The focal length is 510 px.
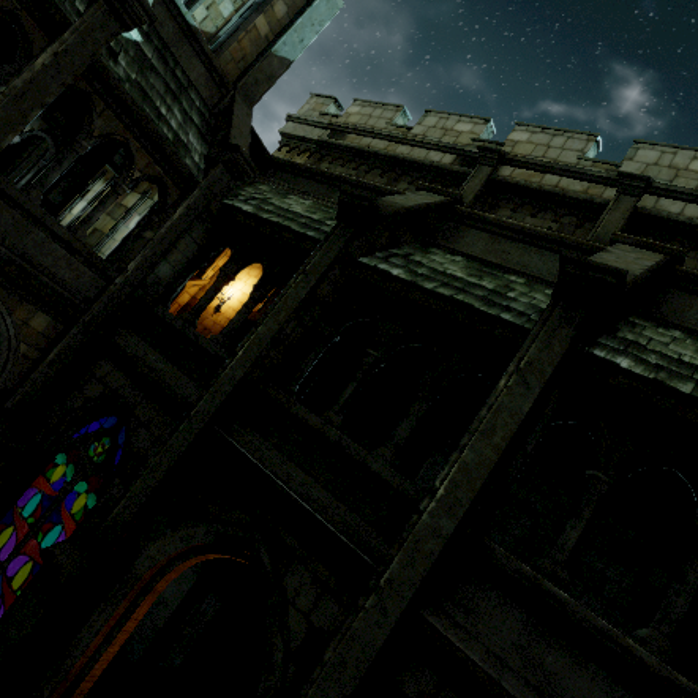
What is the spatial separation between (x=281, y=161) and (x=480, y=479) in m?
9.07

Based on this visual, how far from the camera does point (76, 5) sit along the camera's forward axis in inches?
267

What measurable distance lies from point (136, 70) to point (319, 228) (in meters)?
4.03

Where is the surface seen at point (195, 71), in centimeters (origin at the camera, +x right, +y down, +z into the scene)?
(-315, -567, 975)

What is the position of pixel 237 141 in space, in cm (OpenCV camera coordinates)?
(-224, -417, 971)

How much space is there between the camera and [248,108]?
1067cm

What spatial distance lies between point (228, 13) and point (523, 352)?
359 inches

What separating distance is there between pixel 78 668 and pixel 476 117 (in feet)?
50.0

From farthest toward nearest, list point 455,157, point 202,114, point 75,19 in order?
point 455,157, point 202,114, point 75,19

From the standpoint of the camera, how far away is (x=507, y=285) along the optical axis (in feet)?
25.2

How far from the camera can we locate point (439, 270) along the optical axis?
7908 millimetres

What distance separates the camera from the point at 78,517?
12.9m

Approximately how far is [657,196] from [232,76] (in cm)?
969

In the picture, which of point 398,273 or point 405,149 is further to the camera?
point 405,149

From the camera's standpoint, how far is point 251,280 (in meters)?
14.9

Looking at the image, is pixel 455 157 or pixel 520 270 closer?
pixel 520 270

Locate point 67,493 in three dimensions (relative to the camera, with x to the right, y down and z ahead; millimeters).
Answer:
(-4514, 2290, 7921)

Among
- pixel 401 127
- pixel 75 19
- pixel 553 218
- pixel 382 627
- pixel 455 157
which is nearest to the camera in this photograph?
pixel 382 627

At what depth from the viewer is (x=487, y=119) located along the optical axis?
14364 millimetres

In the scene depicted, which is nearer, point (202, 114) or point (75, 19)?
point (75, 19)

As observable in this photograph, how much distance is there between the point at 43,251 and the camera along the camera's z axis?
25.8 feet

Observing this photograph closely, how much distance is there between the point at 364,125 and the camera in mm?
16258

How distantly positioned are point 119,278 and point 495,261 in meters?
6.58
